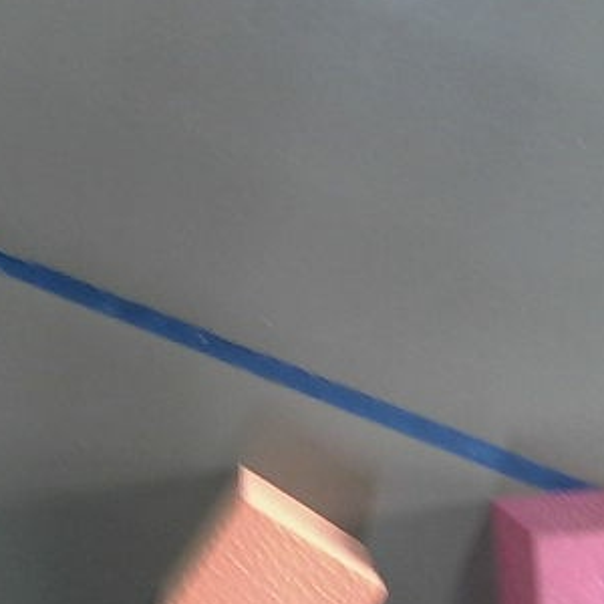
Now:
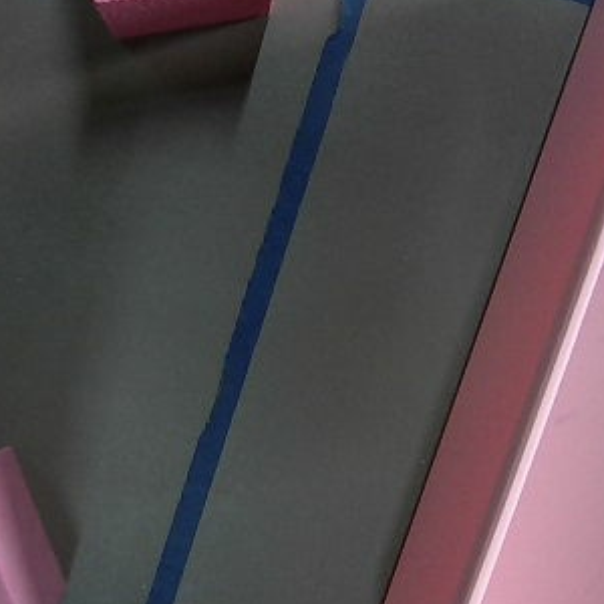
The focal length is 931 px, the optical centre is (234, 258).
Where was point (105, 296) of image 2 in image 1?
out of view
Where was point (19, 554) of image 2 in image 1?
out of view
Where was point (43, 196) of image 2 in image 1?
out of view
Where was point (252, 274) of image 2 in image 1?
out of view
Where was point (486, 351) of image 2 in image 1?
out of view
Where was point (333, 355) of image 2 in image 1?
out of view
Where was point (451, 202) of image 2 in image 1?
out of view
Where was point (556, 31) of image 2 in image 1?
out of view
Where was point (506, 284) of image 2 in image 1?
out of view
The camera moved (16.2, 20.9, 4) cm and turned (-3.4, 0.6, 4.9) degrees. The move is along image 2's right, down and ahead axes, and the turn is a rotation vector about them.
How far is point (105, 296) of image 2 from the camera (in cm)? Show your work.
Same point in image 1: out of view, so can't triangulate
Depth by eye ≈ 35.6 cm
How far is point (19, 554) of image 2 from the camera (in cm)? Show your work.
Same point in image 1: out of view, so can't triangulate
Depth by eye ≈ 32.2 cm
